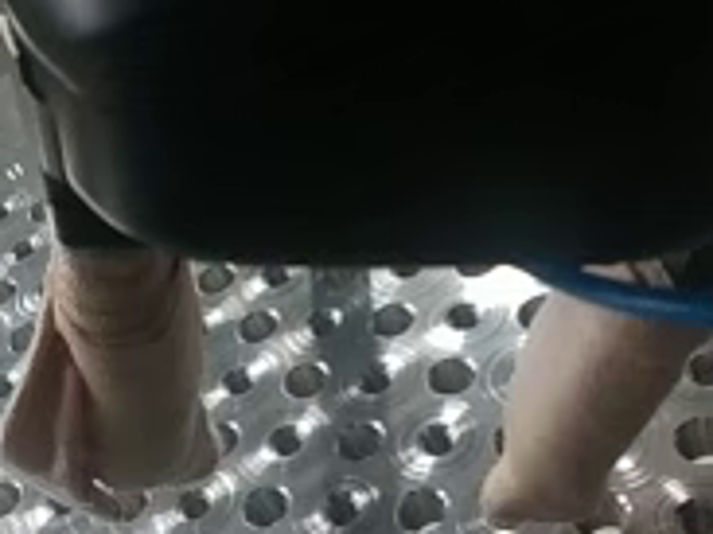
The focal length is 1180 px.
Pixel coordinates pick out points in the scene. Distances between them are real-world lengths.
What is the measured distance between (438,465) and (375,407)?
19 millimetres

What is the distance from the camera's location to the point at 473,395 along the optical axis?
203 mm

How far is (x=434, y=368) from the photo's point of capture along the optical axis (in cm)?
21.0

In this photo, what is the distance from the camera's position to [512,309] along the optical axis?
21.4cm

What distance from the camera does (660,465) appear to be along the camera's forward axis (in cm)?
18.1

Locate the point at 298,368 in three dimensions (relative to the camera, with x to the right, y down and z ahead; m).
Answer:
(-0.011, 0.019, 0.221)

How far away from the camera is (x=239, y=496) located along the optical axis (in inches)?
7.98

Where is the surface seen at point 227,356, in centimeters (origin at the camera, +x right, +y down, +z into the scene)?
(-2.5, 1.7, 22.9)

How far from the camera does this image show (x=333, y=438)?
20.6cm

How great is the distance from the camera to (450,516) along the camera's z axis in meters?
0.186

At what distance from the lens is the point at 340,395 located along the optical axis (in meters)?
0.212

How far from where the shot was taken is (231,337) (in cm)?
23.3

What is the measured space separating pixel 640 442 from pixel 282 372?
6.9 centimetres

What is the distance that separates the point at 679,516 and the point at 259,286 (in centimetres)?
10.0

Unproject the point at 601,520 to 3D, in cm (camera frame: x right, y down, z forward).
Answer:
(3.7, 3.8, 17.8)

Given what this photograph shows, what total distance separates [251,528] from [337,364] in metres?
0.037

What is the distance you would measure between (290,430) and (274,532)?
2.2 centimetres
